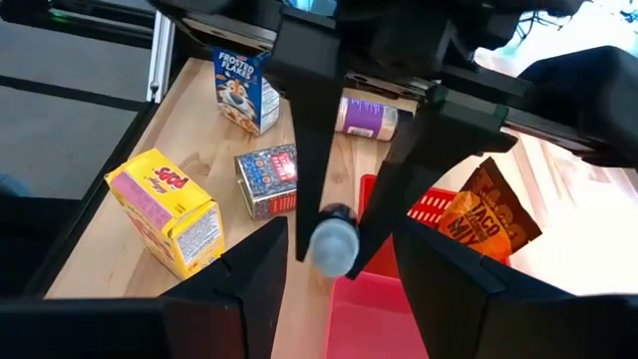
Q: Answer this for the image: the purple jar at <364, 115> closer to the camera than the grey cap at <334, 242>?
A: No
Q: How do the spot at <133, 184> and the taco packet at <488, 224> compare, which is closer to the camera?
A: The spot at <133, 184>
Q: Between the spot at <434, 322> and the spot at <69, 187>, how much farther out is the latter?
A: 112.3cm
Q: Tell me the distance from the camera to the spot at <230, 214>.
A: 36.0cm
